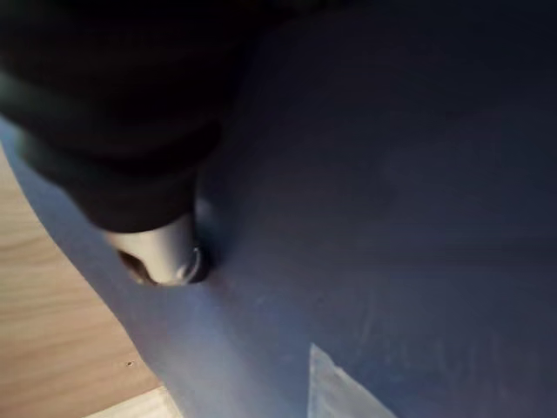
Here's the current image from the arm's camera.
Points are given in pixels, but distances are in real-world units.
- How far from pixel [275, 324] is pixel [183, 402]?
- It's about 7.8 centimeters.
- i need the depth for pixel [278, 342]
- Looks like 9.4 centimeters.
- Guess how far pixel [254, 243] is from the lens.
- That's 8.9 centimeters.
